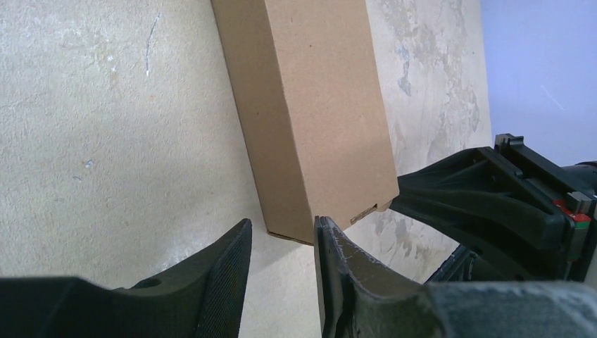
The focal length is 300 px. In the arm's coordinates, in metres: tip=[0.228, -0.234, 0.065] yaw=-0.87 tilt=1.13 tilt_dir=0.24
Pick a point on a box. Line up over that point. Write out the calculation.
Box: at (297, 44)
Where the gripper would land: (227, 216)
Offset right in the picture ≈ 0.006 m
Offset up in the picture ≈ 0.093 m
Picture right, in the arm's axes = (cos(yaw), sin(yaw)) = (cos(-0.87), sin(-0.87)) = (0.645, -0.764)
Picture up, in the arm's axes = (-sin(yaw), cos(yaw)) = (0.764, 0.645)
Move = offset right × picture right + offset up × picture up = 0.006 × (0.645, -0.764) + 0.093 × (0.764, 0.645) = (0.075, 0.055) m
Goal = tip + move = (0.228, -0.234) + (0.075, 0.055) = (0.303, -0.179) m
Distance to move = √(0.075² + 0.055²) = 0.093 m
Lined up to begin with (within 0.02 m)? 0.093 ≥ 0.02, so no
